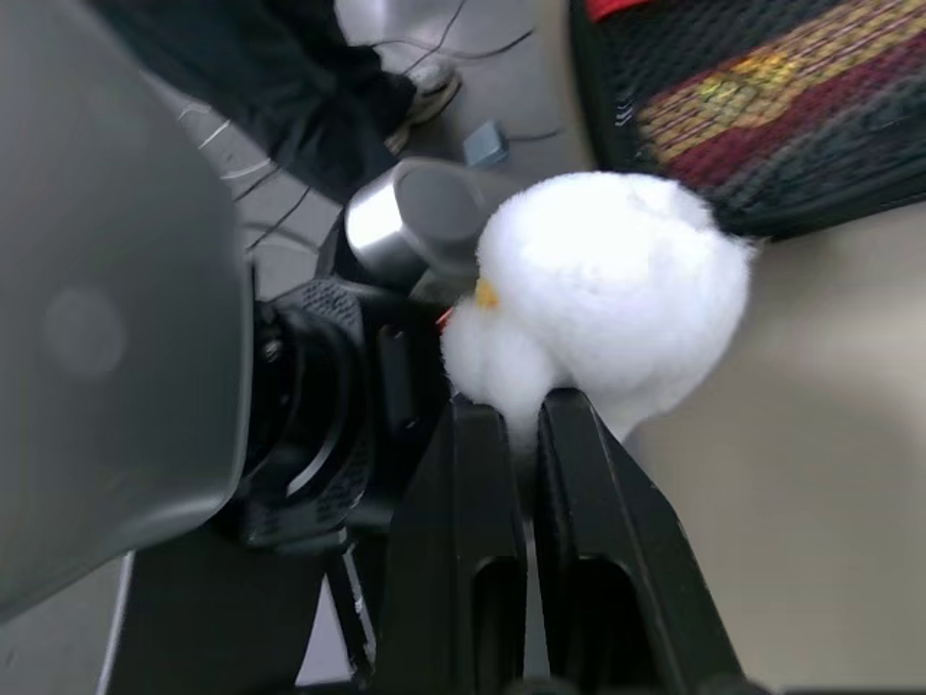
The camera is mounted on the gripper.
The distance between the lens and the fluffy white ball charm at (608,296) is 7.7 cm.
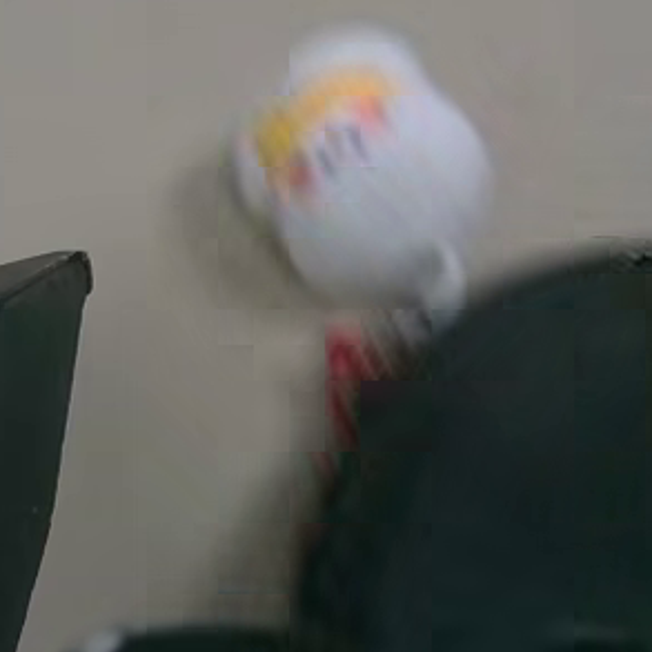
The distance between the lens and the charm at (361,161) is 21.0 cm.
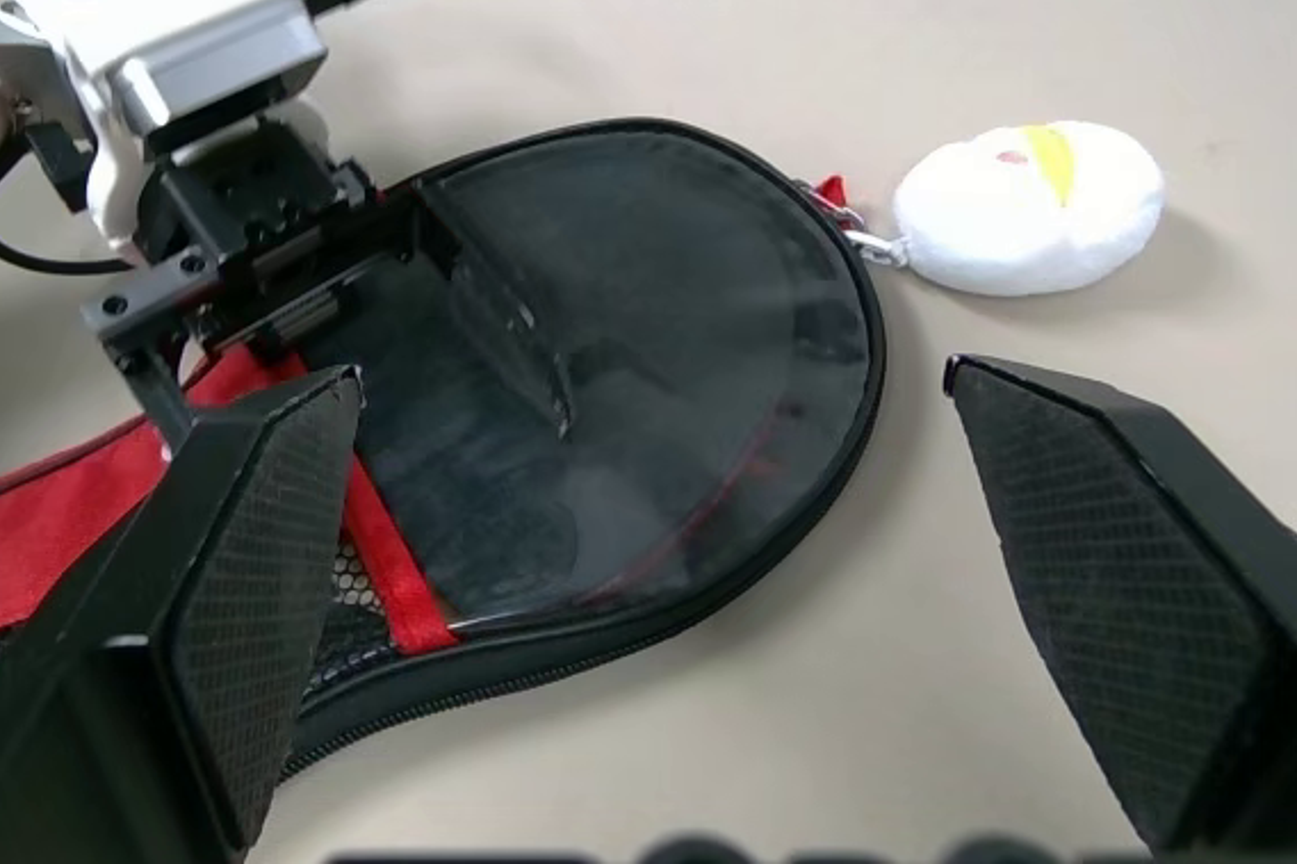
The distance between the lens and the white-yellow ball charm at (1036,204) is 24.5 cm.
